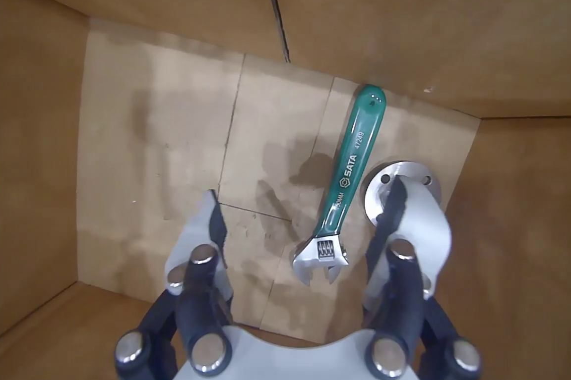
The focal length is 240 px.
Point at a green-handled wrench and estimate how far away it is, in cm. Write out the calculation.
Location: (349, 171)
Edge pixels: (318, 267), (384, 94)
Span in pixels = √((384 - 318)² + (267 - 94)²) = 185 px
Actual span ≈ 13.5 cm
Depth = focal length · actual span / span in pixels = 240 · 13.5 / 185 = 17.5 cm
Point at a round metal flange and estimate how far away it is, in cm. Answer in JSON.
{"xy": [376, 181], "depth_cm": 16.9}
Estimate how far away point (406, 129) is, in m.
0.17
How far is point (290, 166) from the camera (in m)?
0.18
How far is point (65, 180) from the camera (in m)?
0.17
